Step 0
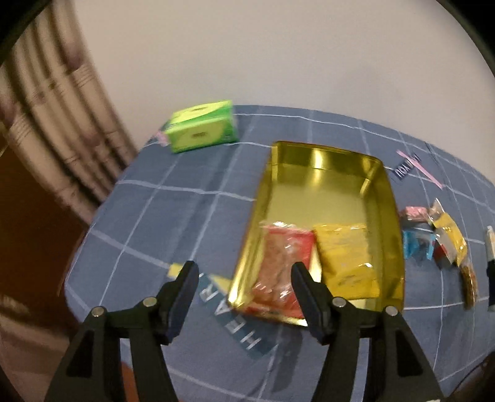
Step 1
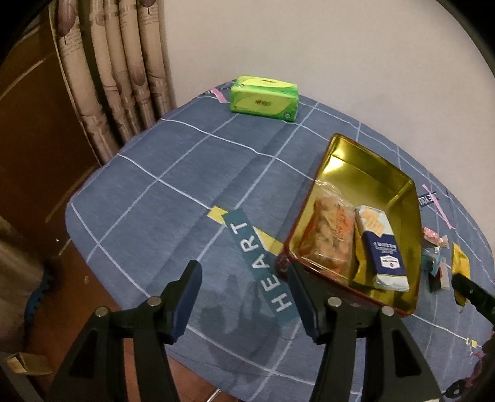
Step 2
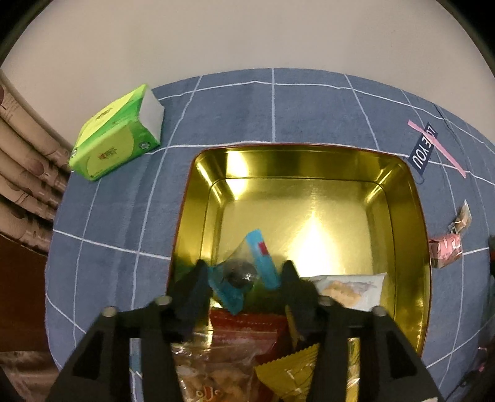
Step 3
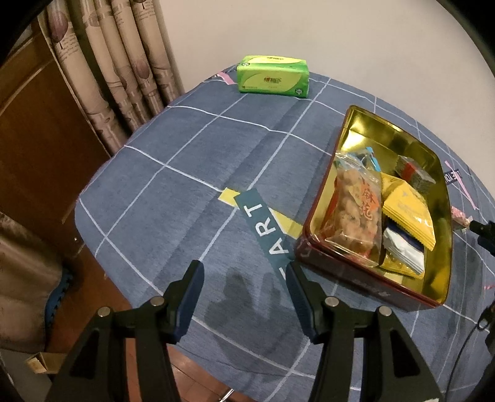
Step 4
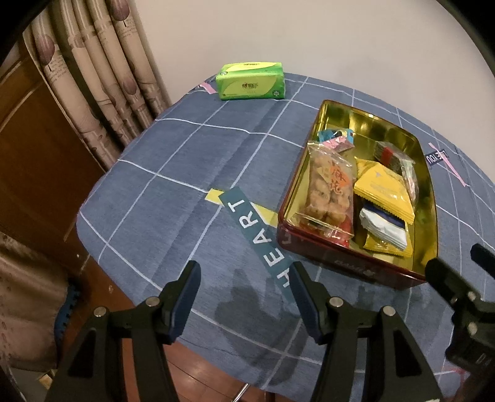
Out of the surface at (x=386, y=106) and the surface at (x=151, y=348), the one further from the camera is the surface at (x=386, y=106).
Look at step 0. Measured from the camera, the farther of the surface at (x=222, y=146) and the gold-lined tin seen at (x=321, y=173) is the surface at (x=222, y=146).
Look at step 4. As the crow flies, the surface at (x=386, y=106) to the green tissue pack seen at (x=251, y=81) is 341 mm.
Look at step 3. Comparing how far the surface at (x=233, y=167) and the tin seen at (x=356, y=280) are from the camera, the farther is the surface at (x=233, y=167).
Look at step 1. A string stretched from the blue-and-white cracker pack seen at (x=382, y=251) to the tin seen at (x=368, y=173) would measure 174 mm.
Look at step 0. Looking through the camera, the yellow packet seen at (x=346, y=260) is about 186 mm away.
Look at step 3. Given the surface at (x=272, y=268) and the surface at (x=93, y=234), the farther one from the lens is the surface at (x=93, y=234).
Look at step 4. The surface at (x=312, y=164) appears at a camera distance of 164 mm.
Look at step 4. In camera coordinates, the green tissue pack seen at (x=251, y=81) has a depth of 299 mm.
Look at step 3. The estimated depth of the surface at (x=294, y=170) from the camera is 216 mm.
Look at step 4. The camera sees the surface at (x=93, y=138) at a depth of 490 mm.
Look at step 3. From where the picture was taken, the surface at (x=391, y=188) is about 146 mm away.
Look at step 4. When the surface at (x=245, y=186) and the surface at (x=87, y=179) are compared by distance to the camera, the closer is the surface at (x=245, y=186).
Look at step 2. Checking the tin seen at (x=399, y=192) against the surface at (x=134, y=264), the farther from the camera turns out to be the surface at (x=134, y=264).
